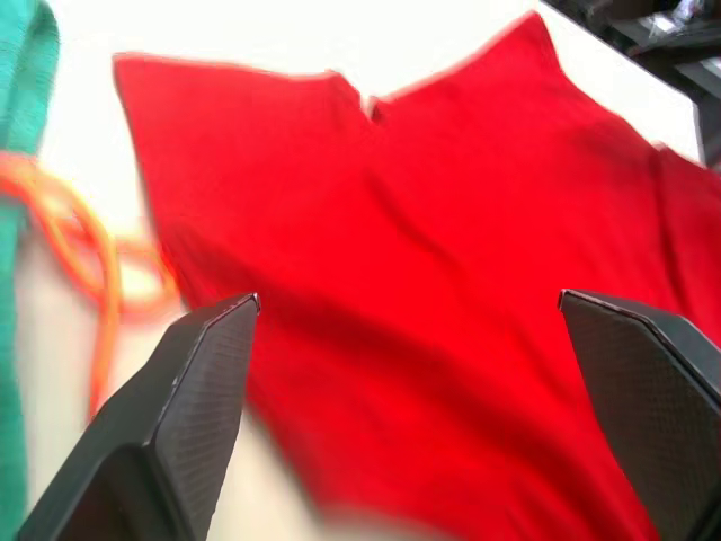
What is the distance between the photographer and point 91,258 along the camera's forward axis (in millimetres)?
149

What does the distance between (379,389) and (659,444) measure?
0.10m

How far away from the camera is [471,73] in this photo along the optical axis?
0.34m

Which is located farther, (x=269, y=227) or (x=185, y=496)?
(x=269, y=227)

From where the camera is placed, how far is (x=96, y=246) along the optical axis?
0.15 metres

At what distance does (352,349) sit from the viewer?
0.16 m

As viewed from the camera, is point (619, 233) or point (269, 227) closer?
point (269, 227)

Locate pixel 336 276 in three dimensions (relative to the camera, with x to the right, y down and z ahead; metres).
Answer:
(-0.009, 0.002, 0.178)

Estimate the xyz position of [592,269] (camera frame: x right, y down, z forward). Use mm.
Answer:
(130, -1, 246)

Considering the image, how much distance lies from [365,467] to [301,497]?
0.02m

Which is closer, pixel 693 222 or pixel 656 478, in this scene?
pixel 656 478

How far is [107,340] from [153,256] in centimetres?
3.5

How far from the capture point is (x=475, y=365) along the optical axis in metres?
0.17

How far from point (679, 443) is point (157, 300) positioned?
145 mm

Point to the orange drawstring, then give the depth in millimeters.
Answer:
(101, 259), 148 millimeters

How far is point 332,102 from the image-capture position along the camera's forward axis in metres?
0.25

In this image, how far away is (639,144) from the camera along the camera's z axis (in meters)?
0.35

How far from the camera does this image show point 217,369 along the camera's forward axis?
0.07 meters
